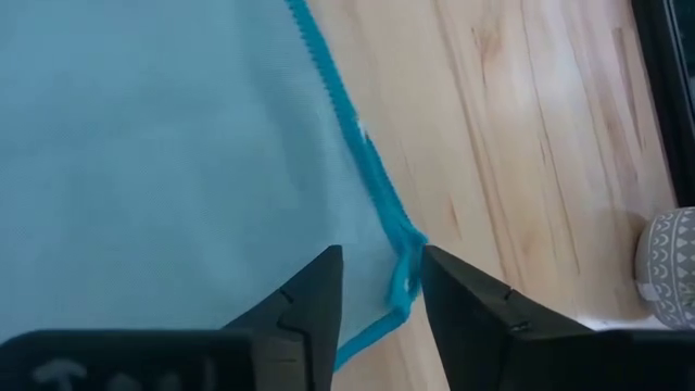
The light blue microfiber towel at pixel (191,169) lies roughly 7 centimetres from the fingertips.
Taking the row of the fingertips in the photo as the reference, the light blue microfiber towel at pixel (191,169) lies above it.
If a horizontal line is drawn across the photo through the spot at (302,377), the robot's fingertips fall above it.
